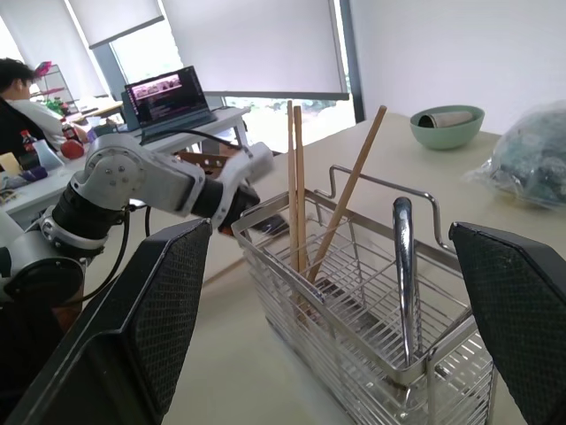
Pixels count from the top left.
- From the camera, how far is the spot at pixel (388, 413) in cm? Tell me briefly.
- Estimated at 20.3 centimetres.
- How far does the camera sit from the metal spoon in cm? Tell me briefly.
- It's roughly 23.1 centimetres from the lens.
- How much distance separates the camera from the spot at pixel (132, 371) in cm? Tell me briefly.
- About 6.0 centimetres.
